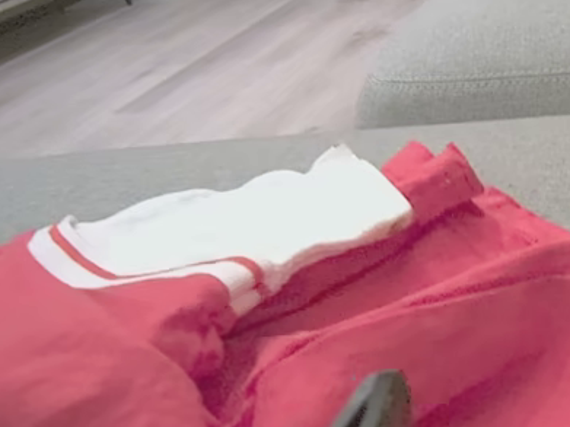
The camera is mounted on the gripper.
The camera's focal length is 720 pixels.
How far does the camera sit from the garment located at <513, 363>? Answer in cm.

~16.3 centimetres.

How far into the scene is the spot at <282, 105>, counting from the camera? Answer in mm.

~1719 millimetres.

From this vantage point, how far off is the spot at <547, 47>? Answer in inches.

~22.0 inches.

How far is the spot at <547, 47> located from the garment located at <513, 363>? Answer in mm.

~455 millimetres.

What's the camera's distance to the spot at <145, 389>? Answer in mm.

~162 millimetres.

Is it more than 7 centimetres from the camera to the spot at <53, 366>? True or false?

True.

